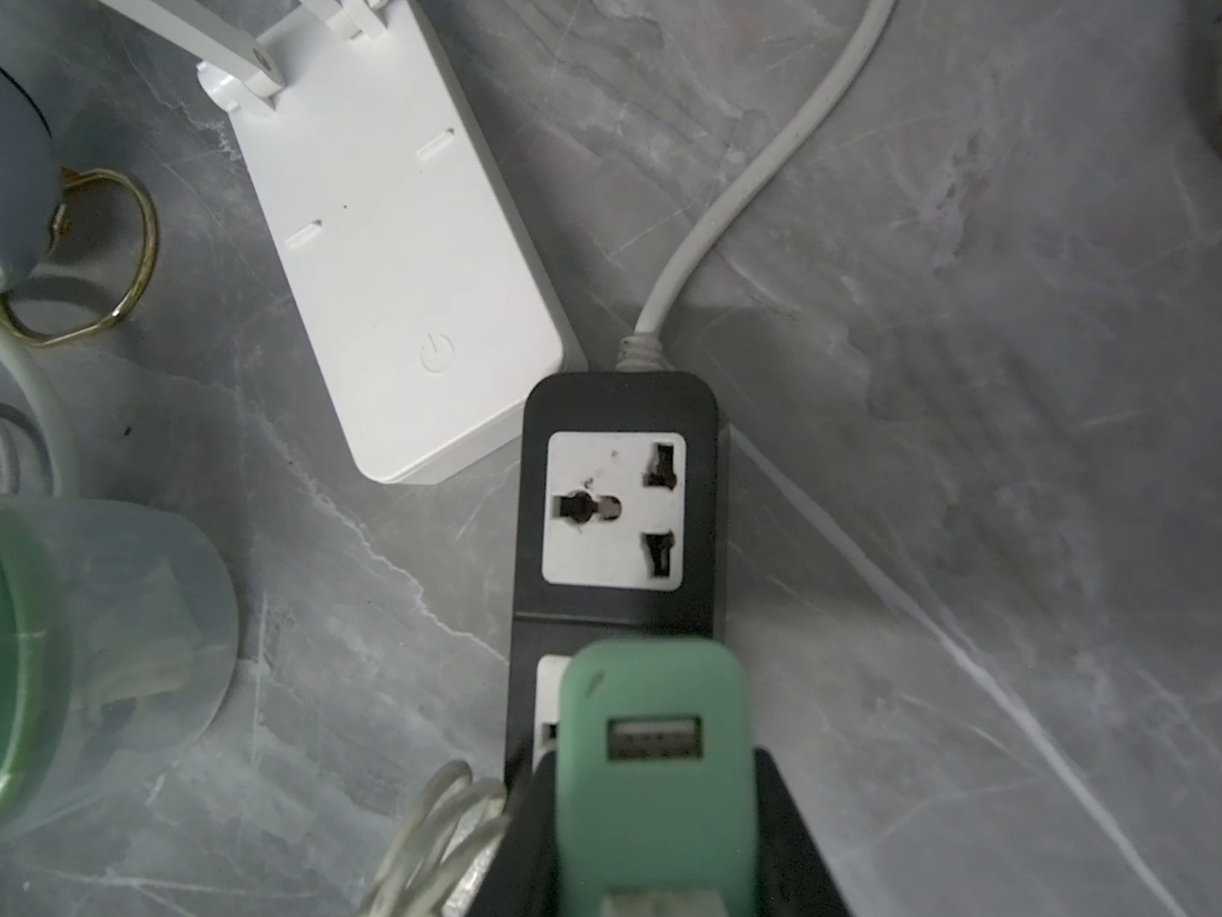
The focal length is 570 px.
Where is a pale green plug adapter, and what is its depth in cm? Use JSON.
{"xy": [656, 771], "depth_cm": 7.5}
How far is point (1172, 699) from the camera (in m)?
0.136
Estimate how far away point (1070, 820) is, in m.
0.137
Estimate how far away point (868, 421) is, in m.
0.156
